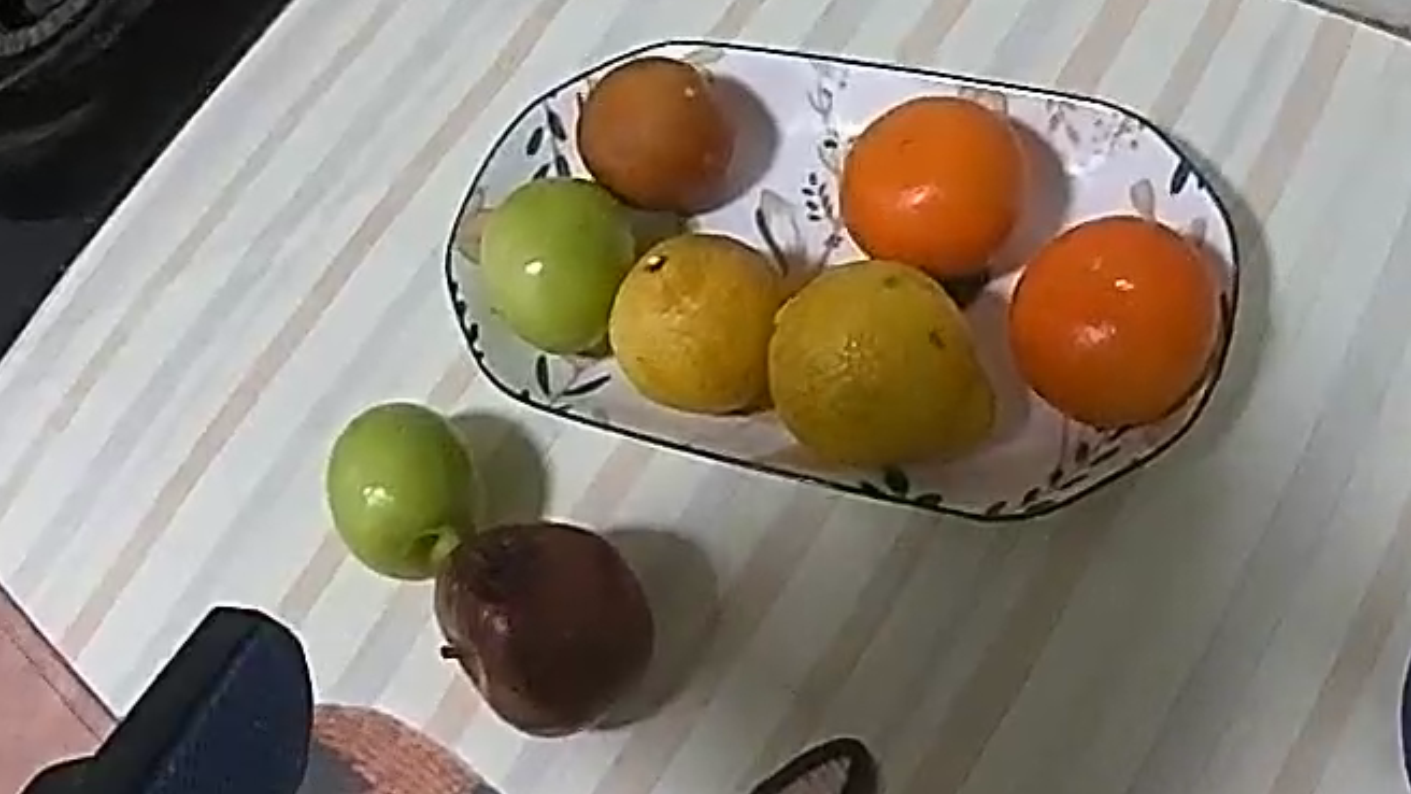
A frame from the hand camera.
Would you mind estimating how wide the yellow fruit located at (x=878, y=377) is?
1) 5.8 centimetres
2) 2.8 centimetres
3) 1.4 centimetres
1

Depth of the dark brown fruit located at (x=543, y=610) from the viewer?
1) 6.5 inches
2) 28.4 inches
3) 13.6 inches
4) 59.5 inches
3

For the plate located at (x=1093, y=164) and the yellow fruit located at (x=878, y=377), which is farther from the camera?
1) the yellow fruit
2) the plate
2

